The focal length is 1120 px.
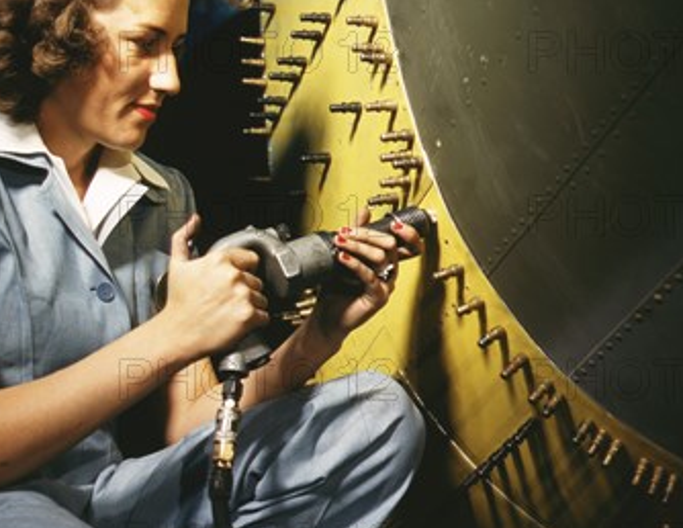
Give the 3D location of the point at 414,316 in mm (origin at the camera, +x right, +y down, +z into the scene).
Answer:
(100, 72, 1537)

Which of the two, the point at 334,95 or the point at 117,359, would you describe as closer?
the point at 117,359

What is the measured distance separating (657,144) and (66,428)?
2.42ft

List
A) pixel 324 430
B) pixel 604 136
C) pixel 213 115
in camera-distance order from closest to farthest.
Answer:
pixel 604 136, pixel 324 430, pixel 213 115

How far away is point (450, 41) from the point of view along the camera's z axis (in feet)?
4.45

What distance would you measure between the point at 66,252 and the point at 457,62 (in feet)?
1.98

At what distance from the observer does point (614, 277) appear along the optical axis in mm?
1203

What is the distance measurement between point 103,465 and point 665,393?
31.2 inches

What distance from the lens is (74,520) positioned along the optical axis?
133 cm

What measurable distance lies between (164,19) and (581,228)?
736mm

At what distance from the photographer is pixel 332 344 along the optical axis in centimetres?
156

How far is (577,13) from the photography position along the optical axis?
1.16 meters

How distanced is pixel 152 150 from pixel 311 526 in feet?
3.51

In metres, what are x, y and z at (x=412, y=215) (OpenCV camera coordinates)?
(0.09, -0.06, 1.44)

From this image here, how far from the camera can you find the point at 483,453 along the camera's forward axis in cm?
145

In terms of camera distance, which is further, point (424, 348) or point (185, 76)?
point (185, 76)

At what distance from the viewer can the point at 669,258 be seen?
1.15m

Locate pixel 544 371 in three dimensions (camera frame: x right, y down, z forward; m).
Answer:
(0.24, 0.13, 1.30)

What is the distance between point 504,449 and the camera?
1.41 meters

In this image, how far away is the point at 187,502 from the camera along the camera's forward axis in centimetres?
151

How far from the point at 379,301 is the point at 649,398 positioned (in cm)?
42

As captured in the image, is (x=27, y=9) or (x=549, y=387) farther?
(x=27, y=9)

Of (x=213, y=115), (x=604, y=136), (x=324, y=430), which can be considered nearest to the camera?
(x=604, y=136)
